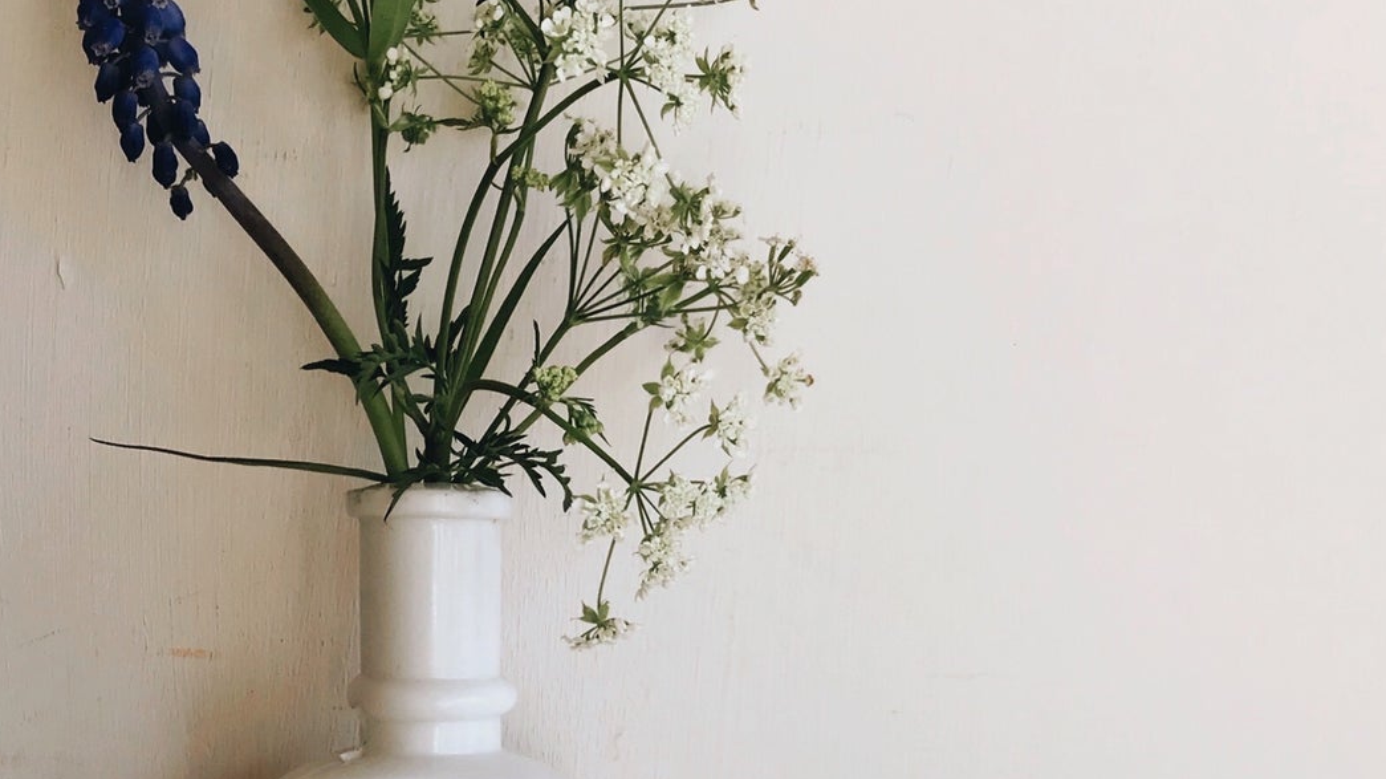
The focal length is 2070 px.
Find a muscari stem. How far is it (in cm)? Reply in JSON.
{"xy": [287, 268], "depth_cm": 35.6}
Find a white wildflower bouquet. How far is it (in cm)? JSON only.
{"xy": [519, 72], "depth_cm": 37.4}
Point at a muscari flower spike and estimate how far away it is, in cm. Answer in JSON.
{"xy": [143, 21], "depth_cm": 35.0}
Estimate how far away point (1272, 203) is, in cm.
39.0
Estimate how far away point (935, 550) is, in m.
0.392
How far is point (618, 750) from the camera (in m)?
0.392
